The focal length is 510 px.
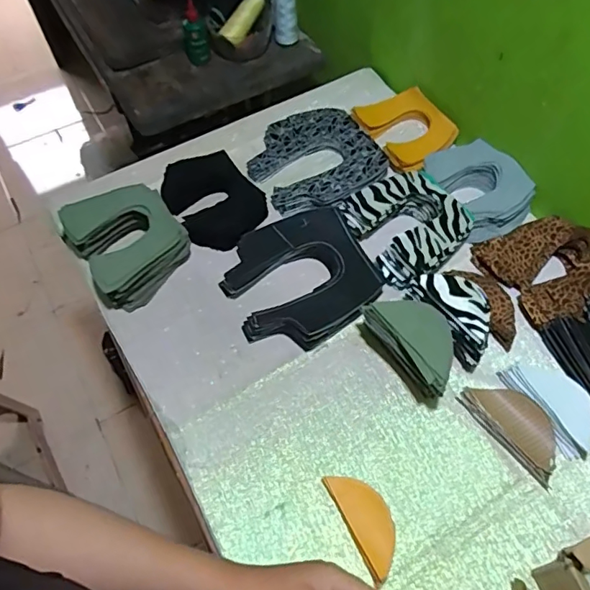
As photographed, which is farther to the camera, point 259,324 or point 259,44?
point 259,44

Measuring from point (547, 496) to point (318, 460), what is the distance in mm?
248

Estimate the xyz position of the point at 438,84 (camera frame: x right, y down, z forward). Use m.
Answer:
(0.271, -0.398, 0.964)

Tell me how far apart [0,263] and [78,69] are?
1290 mm

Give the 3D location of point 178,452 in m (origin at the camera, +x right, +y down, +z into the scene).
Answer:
(-0.132, 0.179, 0.577)

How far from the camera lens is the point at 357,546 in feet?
1.718

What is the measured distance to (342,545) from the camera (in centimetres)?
52.8

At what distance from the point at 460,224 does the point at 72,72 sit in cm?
236.5

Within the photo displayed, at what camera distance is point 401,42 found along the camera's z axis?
86.7 centimetres

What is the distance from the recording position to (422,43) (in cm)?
86.6

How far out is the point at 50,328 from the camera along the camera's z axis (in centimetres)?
149.2

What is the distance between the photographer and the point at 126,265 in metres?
0.646

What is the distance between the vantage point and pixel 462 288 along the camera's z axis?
0.605 m

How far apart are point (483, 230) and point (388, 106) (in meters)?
0.276

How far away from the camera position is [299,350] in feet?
2.118

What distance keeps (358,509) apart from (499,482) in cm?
15.8

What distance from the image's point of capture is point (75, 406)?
1.372 metres

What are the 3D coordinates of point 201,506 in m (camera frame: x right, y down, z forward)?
(-0.102, 0.229, 0.553)

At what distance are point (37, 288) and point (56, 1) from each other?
0.812 meters

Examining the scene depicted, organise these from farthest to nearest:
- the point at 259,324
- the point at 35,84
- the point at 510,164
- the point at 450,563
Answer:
the point at 35,84
the point at 510,164
the point at 259,324
the point at 450,563

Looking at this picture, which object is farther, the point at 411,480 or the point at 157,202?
the point at 157,202

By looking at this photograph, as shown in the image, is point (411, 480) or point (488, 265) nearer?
point (411, 480)

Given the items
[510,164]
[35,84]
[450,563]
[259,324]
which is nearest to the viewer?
[450,563]
